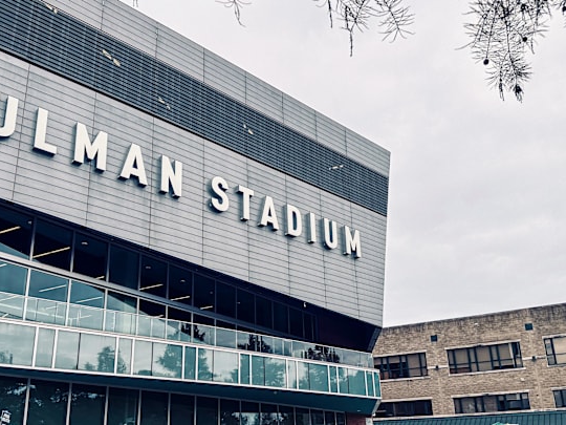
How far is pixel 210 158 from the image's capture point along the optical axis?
29067 mm

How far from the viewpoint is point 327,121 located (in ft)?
122

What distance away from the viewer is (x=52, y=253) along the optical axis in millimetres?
23950

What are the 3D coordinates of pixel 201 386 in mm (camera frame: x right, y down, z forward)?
(-3245, 6948, 26345)

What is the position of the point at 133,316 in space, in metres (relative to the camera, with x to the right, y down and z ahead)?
(-5.42, 3.77, 23.87)

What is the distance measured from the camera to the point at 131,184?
83.8 ft

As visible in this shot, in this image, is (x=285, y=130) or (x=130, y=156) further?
(x=285, y=130)

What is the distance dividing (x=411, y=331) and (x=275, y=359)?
26.3m

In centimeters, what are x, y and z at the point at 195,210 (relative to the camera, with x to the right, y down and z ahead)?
(-368, -9, 2774)

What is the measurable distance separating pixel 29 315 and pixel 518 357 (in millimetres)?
36702

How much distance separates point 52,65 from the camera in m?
24.0

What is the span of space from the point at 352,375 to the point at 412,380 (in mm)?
21005

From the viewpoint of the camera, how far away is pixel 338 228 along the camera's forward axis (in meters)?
35.2

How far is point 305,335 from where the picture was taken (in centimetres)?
3464

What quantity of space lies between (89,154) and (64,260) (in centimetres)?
404

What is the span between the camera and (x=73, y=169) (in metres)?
23.7

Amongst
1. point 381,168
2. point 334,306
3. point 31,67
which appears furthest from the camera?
point 381,168

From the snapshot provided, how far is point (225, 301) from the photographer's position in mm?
30295

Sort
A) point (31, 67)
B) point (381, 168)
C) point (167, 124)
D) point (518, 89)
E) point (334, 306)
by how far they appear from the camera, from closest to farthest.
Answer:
1. point (518, 89)
2. point (31, 67)
3. point (167, 124)
4. point (334, 306)
5. point (381, 168)

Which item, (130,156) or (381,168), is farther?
(381,168)

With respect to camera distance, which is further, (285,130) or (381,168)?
(381,168)

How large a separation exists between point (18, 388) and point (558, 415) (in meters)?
35.7

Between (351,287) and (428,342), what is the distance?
1901cm
